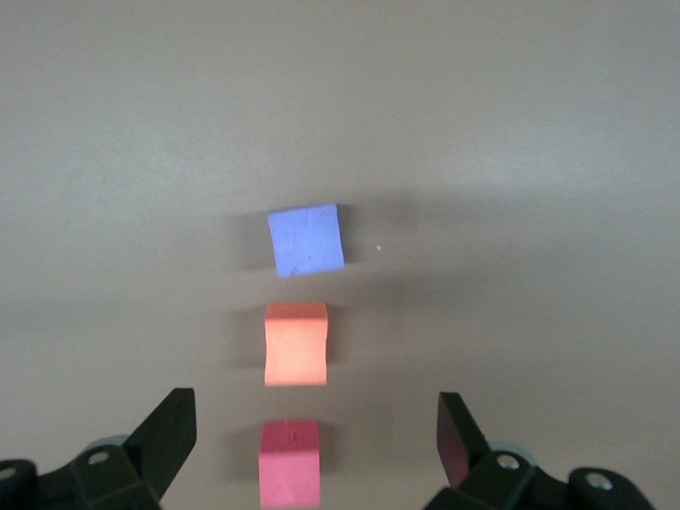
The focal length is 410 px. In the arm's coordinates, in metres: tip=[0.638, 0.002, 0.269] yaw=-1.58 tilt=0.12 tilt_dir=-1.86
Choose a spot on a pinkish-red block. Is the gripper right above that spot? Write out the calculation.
Pinkish-red block: pixel (289, 446)
Spot straight below the gripper: (304, 287)
Offset right in the image ≈ -0.021 m
Offset up in the image ≈ -0.157 m
Image right, in the arm's axes = (cos(yaw), sin(yaw)) = (cos(-1.58), sin(-1.58)) = (-0.009, -1.000)
Image up, in the arm's axes = (-sin(yaw), cos(yaw)) = (1.000, -0.009)
Move = offset right × image right + offset up × image up = -0.021 × (-0.009, -1.000) + (-0.157) × (1.000, -0.009) = (-0.157, 0.022) m
Target = tip + move = (0.638, 0.002) + (-0.157, 0.022) = (0.481, 0.024) m
Distance to move = √((-0.157)² + 0.022²) = 0.159 m
Lined up (within 0.02 m)? 0.159 ≥ 0.02, so no
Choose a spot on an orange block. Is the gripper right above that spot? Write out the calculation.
Orange block: pixel (295, 326)
Spot straight below the gripper: (304, 287)
Offset right in the image ≈ -0.010 m
Offset up in the image ≈ -0.026 m
Image right, in the arm's axes = (cos(yaw), sin(yaw)) = (cos(-1.58), sin(-1.58)) = (-0.009, -1.000)
Image up, in the arm's axes = (-sin(yaw), cos(yaw)) = (1.000, -0.009)
Move = offset right × image right + offset up × image up = -0.010 × (-0.009, -1.000) + (-0.026) × (1.000, -0.009) = (-0.026, 0.010) m
Target = tip + move = (0.638, 0.002) + (-0.026, 0.010) = (0.612, 0.012) m
Distance to move = √((-0.026)² + 0.010²) = 0.028 m
Lined up (within 0.02 m)? 0.028 ≥ 0.02, so no
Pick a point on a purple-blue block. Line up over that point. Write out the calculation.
Purple-blue block: pixel (305, 233)
Spot straight below the gripper: (304, 287)
Offset right in the image ≈ 0.001 m
Offset up in the image ≈ 0.061 m
Image right, in the arm's axes = (cos(yaw), sin(yaw)) = (cos(-1.58), sin(-1.58)) = (-0.009, -1.000)
Image up, in the arm's axes = (-sin(yaw), cos(yaw)) = (1.000, -0.009)
Move = offset right × image right + offset up × image up = 0.001 × (-0.009, -1.000) + 0.061 × (1.000, -0.009) = (0.061, -0.002) m
Target = tip + move = (0.638, 0.002) + (0.061, -0.002) = (0.699, 0.000) m
Distance to move = √(0.061² + (-0.002)²) = 0.061 m
Lined up before moving (within 0.02 m)? 0.061 ≥ 0.02, so no
